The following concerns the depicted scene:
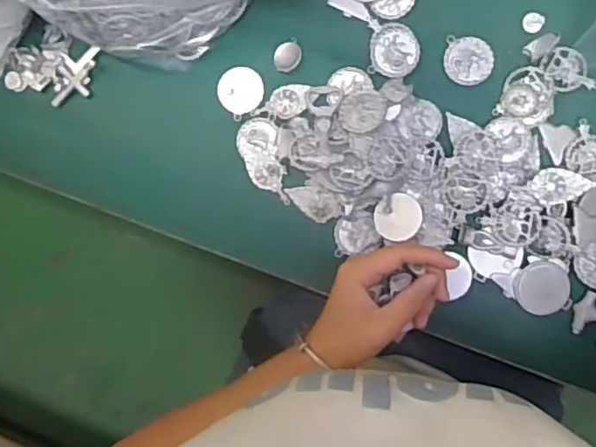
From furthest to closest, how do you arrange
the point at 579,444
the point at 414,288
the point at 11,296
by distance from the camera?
the point at 11,296
the point at 414,288
the point at 579,444

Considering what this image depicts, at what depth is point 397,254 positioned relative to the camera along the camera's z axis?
42.6 centimetres

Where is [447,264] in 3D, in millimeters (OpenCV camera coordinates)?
(104, 29, 424)

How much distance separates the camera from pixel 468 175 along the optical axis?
456 mm

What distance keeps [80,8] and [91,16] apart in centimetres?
1.5

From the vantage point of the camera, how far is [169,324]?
1.313 m

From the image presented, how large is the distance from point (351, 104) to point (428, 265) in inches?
5.58

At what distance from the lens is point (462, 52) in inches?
18.70

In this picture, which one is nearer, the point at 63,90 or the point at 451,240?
the point at 451,240

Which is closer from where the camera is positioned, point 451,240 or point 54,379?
point 451,240

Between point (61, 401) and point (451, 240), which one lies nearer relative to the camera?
point (451, 240)

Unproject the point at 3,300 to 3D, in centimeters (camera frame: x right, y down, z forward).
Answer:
(-62.5, 16.4, 128.7)

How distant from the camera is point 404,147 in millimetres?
466

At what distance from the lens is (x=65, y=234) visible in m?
1.257

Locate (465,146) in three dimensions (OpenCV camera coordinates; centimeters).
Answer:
(12.8, -5.9, 46.2)

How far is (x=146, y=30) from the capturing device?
0.461m

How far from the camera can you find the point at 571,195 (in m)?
0.450

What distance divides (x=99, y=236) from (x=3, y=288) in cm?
24.6

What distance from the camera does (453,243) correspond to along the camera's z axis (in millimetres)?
462

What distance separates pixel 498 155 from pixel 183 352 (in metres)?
1.009

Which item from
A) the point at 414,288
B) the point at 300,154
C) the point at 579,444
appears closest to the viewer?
the point at 579,444

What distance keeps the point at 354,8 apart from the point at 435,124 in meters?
0.114

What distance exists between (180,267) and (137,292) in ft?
0.345
